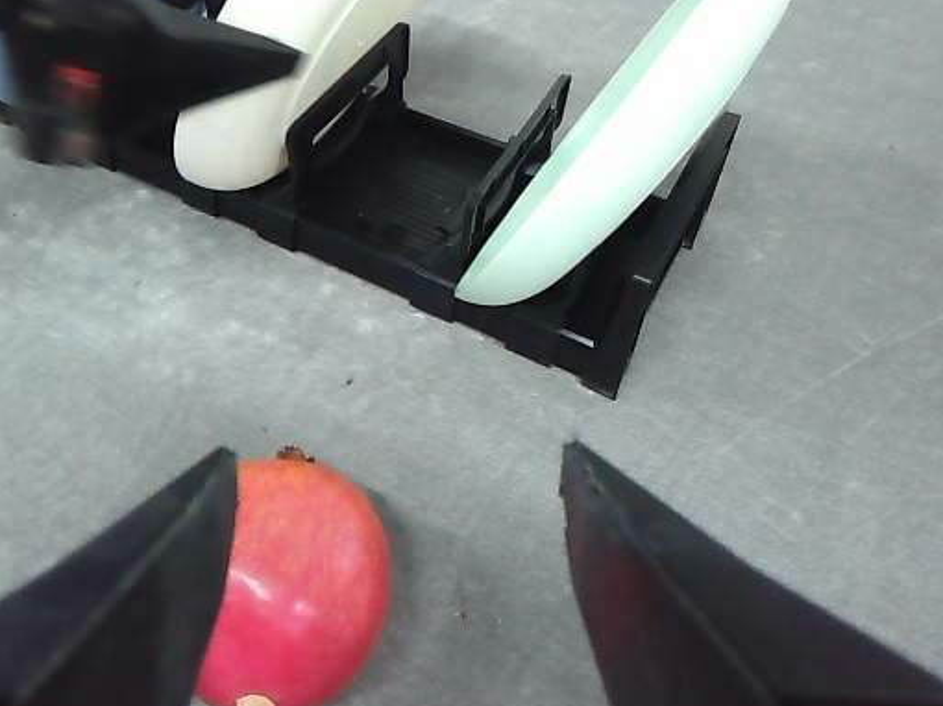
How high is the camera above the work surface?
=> around 31.7 centimeters
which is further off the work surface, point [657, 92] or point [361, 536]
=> point [657, 92]
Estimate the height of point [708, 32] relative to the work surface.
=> around 17.3 centimeters
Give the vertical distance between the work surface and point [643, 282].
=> around 7.5 centimeters
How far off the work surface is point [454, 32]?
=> around 0.0 centimeters
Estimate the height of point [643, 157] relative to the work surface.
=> around 14.2 centimeters
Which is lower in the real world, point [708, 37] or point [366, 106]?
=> point [366, 106]
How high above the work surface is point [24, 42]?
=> around 16.8 centimeters
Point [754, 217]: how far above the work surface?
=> around 0.0 centimeters
